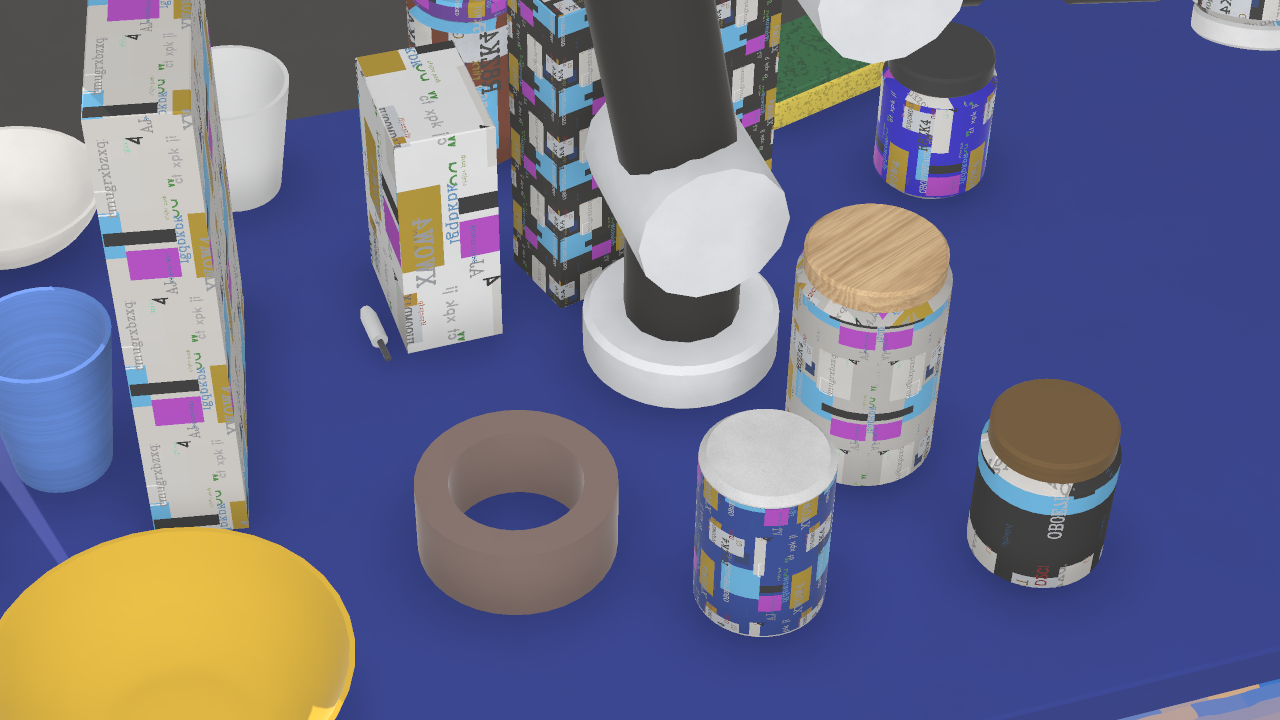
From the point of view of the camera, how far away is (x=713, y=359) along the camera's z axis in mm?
1426

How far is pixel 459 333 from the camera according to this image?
1.480 metres

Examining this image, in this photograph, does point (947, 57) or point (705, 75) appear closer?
point (705, 75)

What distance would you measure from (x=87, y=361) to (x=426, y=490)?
0.660 feet

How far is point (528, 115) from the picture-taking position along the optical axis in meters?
1.443

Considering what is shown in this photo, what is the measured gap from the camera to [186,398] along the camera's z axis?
1.293 meters

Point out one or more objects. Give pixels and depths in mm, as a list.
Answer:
- jar (937, 115): 1544 mm

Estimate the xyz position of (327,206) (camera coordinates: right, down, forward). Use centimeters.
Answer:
(-20.7, -10.2, 158.3)

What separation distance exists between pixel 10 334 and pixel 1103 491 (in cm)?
62.4

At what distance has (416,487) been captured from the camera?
4.351ft

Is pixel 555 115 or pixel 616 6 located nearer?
pixel 616 6

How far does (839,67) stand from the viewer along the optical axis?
1656 millimetres

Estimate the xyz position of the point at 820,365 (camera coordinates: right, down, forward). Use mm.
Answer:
(101, 3, 1341)

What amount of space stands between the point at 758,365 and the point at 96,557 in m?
0.413

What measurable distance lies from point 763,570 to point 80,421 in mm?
397

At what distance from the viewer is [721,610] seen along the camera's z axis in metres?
1.303

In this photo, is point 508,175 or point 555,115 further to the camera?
point 508,175

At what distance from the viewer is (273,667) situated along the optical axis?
127.7 centimetres
